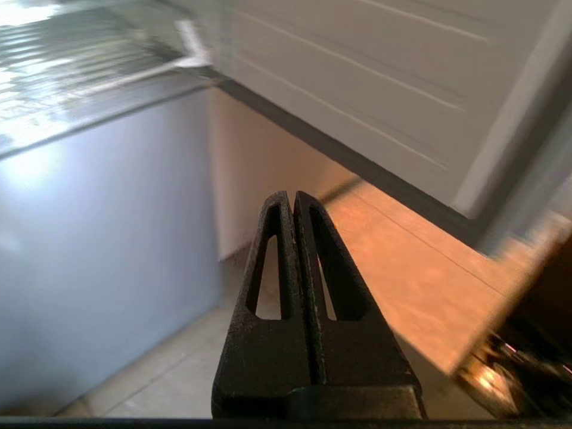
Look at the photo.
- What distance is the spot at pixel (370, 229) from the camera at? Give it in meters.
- 1.507m
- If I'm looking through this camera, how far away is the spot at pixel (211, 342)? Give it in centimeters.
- 113.0cm
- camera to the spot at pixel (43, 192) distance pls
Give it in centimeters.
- 59.7cm
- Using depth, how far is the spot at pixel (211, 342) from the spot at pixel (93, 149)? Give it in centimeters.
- 71.6cm
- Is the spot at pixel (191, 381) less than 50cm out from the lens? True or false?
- false
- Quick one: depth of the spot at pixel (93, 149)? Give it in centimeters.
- 62.1cm
